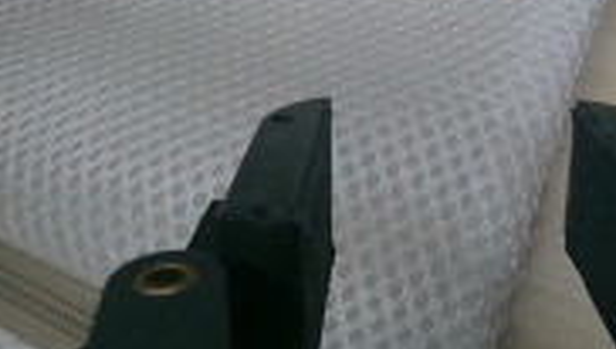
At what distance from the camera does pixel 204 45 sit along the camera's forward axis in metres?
0.165

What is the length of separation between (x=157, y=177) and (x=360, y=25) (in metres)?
0.054

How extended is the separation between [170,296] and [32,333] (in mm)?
88

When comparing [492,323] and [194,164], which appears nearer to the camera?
[492,323]

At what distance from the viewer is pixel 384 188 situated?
0.142 meters

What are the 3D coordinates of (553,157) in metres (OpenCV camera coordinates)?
(0.050, -0.003, 0.145)

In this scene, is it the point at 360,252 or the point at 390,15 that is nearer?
the point at 360,252

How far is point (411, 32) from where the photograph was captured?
158 mm

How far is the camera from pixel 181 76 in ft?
0.526

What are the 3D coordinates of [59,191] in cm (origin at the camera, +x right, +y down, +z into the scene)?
(-4.9, 0.3, 15.3)

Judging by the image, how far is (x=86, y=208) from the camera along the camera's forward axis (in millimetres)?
150

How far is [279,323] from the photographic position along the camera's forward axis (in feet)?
0.245

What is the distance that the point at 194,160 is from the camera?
14.9 cm

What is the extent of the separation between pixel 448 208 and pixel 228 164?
0.044 meters

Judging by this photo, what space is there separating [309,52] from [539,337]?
7.5 cm

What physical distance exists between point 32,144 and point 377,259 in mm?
76

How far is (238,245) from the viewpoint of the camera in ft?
0.238

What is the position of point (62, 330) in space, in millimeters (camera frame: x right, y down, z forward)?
(-45, 28, 145)

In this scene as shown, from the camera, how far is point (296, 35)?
0.163 metres
